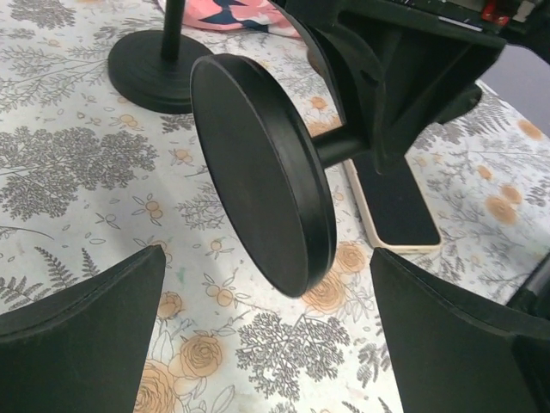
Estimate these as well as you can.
> Give me the depth of the point at (333, 147). Answer in cm.
I'd estimate 17.9 cm.
> If you measured from the camera, would the point at (229, 385) or the point at (303, 88) be closer?
The closer one is the point at (229, 385).
> Please report the distance between the lens and the point at (135, 166). Answer in cm.
Approximately 30.3 cm.
> Say the depth of the point at (151, 169). Answer in cm.
It's about 30.6 cm away.
